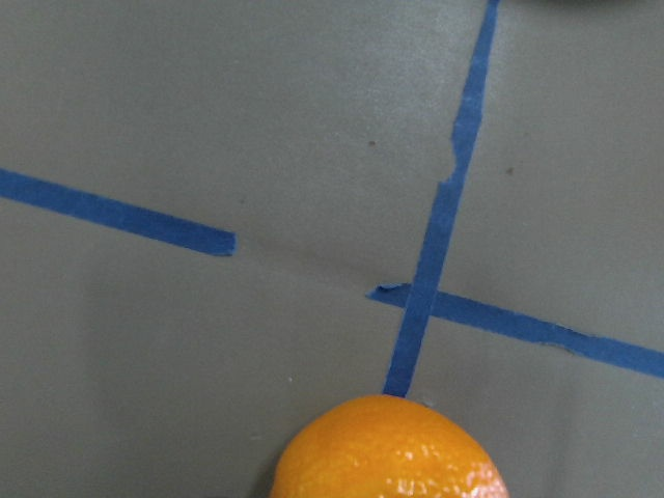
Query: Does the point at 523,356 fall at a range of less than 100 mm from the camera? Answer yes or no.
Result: no
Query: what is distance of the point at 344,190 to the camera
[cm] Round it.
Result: 18 cm or so.
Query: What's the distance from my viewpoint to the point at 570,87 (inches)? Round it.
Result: 8 in, roughly.
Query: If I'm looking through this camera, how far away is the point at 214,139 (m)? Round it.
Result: The depth is 0.18 m.
